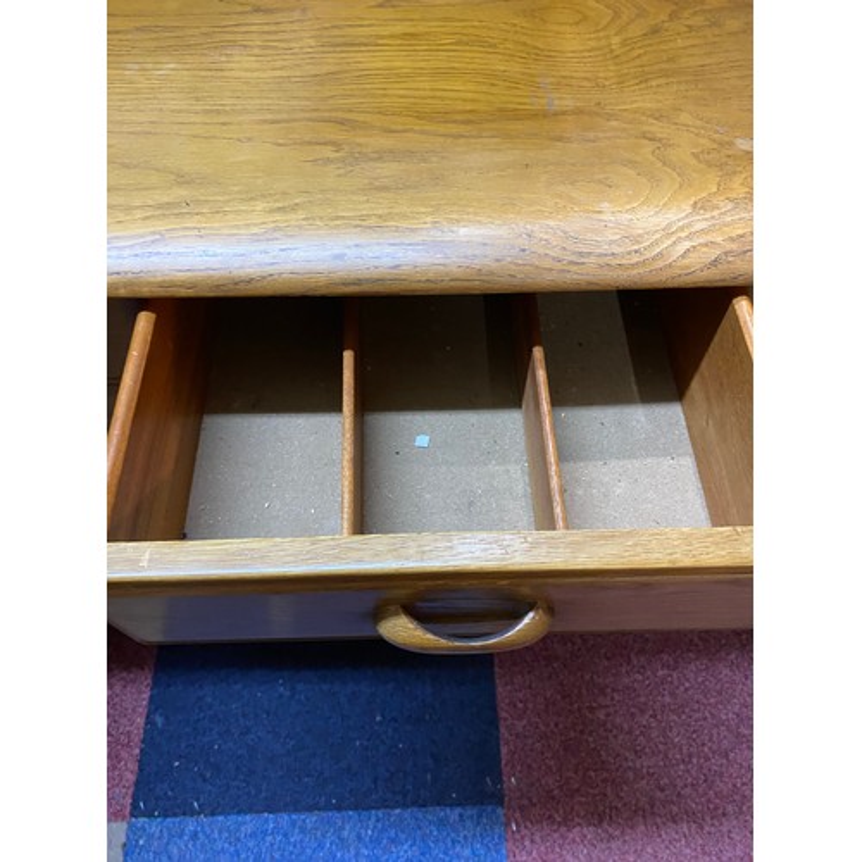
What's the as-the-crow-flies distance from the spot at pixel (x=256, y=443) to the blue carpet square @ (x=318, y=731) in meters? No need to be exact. 0.4 meters
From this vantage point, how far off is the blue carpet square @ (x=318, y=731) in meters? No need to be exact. 1.6 meters
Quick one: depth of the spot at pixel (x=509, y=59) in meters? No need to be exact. 1.4 meters
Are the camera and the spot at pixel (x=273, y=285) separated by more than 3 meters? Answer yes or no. no
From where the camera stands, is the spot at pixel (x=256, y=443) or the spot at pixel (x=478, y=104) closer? the spot at pixel (x=478, y=104)
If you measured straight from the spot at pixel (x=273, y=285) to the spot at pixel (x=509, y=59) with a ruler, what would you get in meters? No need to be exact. 0.4 meters
